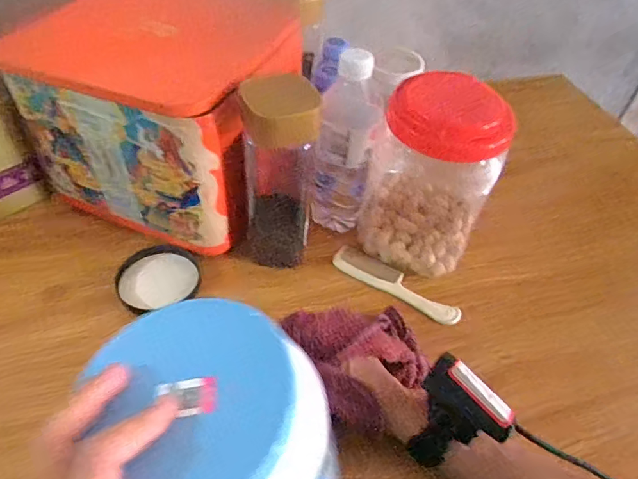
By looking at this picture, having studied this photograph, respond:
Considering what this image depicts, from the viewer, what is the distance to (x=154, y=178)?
44.4 centimetres

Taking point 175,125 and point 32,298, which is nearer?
point 175,125

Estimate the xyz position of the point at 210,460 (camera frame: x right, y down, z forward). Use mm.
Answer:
(-53, 108, 227)

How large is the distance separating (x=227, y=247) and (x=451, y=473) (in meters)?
0.306

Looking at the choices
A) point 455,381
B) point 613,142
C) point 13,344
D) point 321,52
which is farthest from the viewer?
point 613,142

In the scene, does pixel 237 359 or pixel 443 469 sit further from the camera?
pixel 443 469

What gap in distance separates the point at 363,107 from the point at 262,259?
0.196 m

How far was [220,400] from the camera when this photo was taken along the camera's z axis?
0.245 meters

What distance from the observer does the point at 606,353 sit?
48.7 centimetres

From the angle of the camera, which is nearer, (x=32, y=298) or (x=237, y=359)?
(x=237, y=359)

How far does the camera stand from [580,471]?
0.341 meters

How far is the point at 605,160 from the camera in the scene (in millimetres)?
701

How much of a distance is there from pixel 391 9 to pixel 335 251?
15.78 inches

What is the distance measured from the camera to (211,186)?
17.22 inches

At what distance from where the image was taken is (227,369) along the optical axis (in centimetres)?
25.7

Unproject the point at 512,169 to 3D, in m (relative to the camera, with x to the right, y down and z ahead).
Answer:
(0.391, -0.142, 0.935)

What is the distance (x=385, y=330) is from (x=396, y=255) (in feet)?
0.410

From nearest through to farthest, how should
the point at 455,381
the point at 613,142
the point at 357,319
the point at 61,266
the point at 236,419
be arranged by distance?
the point at 236,419, the point at 455,381, the point at 357,319, the point at 61,266, the point at 613,142

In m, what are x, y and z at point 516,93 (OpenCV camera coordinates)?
(0.357, -0.263, 0.836)

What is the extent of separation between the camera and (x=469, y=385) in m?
0.348

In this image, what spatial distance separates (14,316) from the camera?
46.0cm

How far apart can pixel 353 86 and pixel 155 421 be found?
33.9cm

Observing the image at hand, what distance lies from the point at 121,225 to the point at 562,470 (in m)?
0.481
